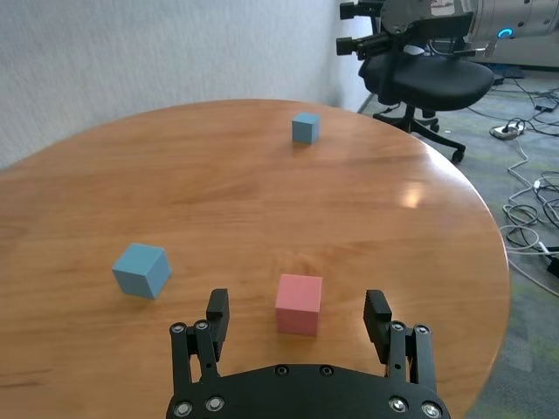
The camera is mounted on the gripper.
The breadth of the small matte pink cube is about 2.9 centimetres.
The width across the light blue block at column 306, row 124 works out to 3.9 centimetres.
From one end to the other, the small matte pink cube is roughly 4.1 centimetres.
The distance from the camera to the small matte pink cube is 23.4 centimetres.
